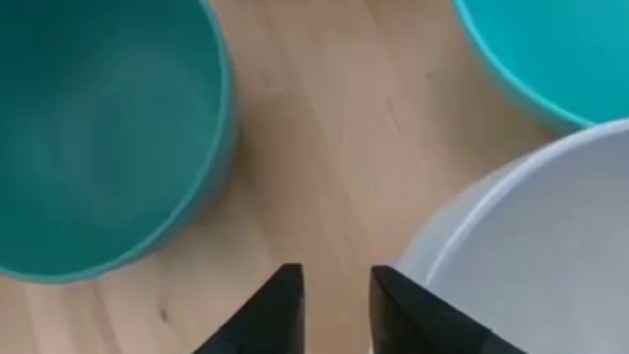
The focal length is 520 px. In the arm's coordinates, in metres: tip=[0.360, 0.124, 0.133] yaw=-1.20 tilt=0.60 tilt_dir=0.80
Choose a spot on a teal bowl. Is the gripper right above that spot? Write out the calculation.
Teal bowl: pixel (77, 129)
Going straight down, the gripper lands at: (399, 291)
Error right in the picture: about -0.159 m
Error up in the picture: about 0.082 m
Picture right, in the arm's axes = (cos(yaw), sin(yaw)) = (cos(-1.20), sin(-1.20)) = (0.362, -0.932)
Picture up, in the arm's axes = (-sin(yaw), cos(yaw)) = (0.932, 0.362)
Move = error right * picture right + error up * picture up = -0.159 * (0.362, -0.932) + 0.082 * (0.932, 0.362) = (0.019, 0.178) m
Target = tip + move = (0.360, 0.124) + (0.019, 0.178) = (0.379, 0.302) m
Distance to move = sqrt(0.019^2 + 0.178^2) = 0.179 m
Lined up (within 0.02 m)? 0.179 >= 0.02, so no
